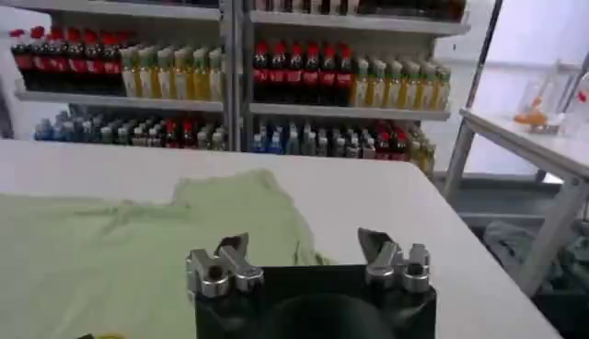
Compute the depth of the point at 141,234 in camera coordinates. 395 millimetres, roughly.
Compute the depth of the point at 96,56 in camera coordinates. 1241 millimetres, roughly.
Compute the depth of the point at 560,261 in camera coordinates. 1178 millimetres, roughly.
